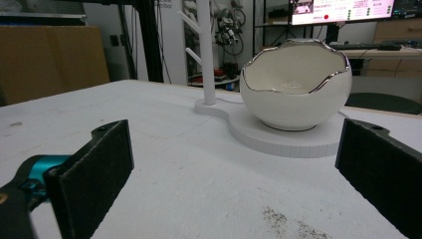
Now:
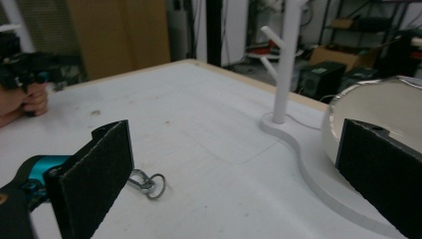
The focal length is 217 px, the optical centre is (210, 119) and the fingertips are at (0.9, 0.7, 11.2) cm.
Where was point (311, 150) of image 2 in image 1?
[238, 115]
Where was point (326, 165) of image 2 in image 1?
[253, 123]
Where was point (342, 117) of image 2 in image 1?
[258, 81]
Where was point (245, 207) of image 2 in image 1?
[179, 163]
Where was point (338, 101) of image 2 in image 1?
[250, 65]
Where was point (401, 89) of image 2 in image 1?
[294, 49]
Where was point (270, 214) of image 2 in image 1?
[203, 163]
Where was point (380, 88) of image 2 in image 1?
[279, 52]
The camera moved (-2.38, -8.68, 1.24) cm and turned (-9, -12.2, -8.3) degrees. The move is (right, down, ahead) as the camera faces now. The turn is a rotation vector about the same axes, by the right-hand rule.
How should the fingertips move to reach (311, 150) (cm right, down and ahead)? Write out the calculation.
Match in image 1: (238, 115)
Lens distortion: small
Without the rotation = (238, 115) rotated by (9, 12.2, 8.3) degrees = (291, 87)
Parallax in y = 87 - 150 = -63 px
Pixels from centre = 87 - 119 = -32 px
Depth = (focal length * move down - pixels from centre * move ahead) / parallax = (217 * (-8.68) - (-32) * 1.24) / (-63) = (-1883.56 - (-39.68)) / (-63) = -1843.88 / (-63) = 29.3 cm
Right of the camera = (x - centre x) * depth / focal length = (311 - 210) * 29.3 / 217 = 13.6 cm
Down from the camera = (y - centre y) * depth / focal length = (150 - 119) * 29.3 / 217 = 4.2 cm
From the fingertips = (right, down, depth) - fingertips = (13.6, 4.2, 29.3) - (0.9, 0.7, 11.2) = (12.7, 3.5, 18.1) cm
Between the fingers? no
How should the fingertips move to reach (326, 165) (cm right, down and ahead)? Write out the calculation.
Match in image 1: (253, 123)
Lens distortion: small
Without the rotation = (253, 123) rotated by (9, 12.2, 8.3) degrees = (306, 98)
Parallax in y = 98 - 165 = -67 px
Pixels from centre = 98 - 119 = -21 px
Depth = (focal length * move down - pixels from centre * move ahead) / parallax = (217 * (-8.68) - (-21) * 1.24) / (-67) = (-1883.56 - (-26.04)) / (-67) = -1857.52 / (-67) = 27.7 cm
Right of the camera ≈ 15.0 cm
Down from the camera ≈ 6.0 cm
From the fingertips = (right, down, depth) - fingertips = (15.0, 6.0, 27.7) - (0.9, 0.7, 11.2) = (14.1, 5.3, 16.5) cm
Between the fingers? no
